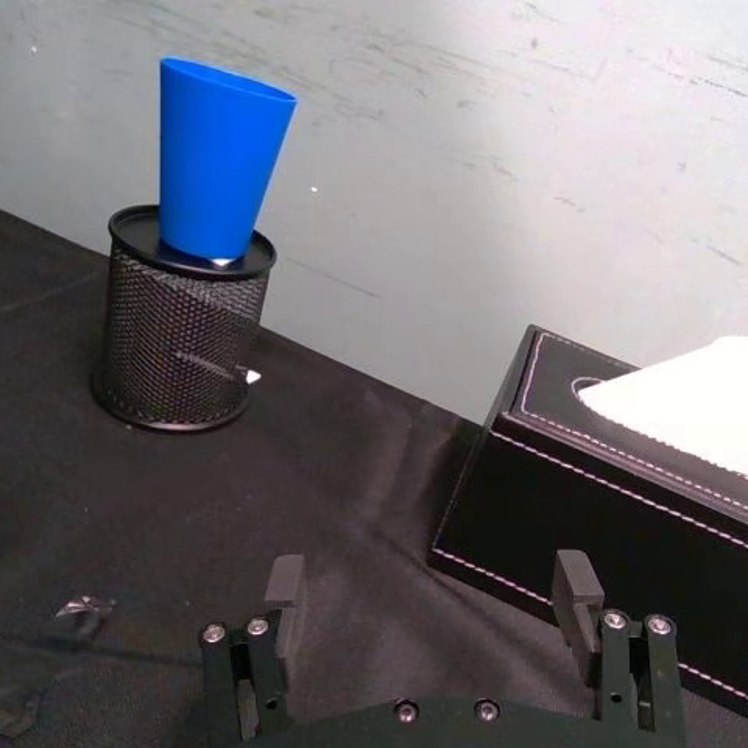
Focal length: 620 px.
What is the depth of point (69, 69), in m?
0.742
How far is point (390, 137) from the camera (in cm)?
64.1
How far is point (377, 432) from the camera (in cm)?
39.0
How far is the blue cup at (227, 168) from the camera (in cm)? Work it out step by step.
Real span ≈ 5.1 cm
Endpoints: (161, 146), (269, 182)
Apparent span = sqrt((269 - 161)^2 + (182 - 146)^2) = 114 px
Depth = focal length * real span / apparent span = 620 * 5.1 / 114 = 27.7 cm
